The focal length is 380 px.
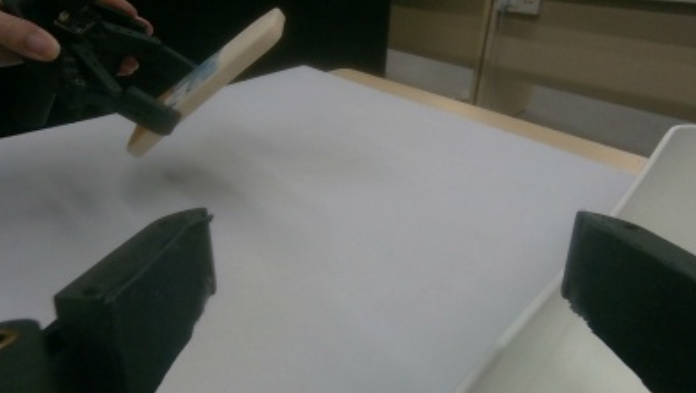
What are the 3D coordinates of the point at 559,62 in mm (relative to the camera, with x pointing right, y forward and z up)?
(841, 1505, 533)

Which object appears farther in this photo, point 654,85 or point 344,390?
point 654,85

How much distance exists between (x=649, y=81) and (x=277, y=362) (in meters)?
1.641

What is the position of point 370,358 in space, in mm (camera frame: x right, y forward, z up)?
(13, 210, -89)

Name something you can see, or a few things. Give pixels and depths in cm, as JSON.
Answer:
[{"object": "case", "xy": [210, 74], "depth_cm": 29.7}]

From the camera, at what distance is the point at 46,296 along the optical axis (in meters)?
0.252

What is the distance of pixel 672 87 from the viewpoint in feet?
4.217

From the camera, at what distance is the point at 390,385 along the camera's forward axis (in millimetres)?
197

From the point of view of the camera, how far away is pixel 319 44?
1404 millimetres

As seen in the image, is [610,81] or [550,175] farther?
[610,81]

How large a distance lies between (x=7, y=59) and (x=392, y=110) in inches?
15.41

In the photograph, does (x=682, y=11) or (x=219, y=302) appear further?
(x=682, y=11)

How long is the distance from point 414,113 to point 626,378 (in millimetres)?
375

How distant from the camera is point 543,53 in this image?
5.023 feet

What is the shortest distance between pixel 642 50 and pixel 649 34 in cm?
5.1

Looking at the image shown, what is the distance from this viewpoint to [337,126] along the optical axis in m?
0.477

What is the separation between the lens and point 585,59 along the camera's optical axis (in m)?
1.434

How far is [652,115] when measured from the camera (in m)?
1.354
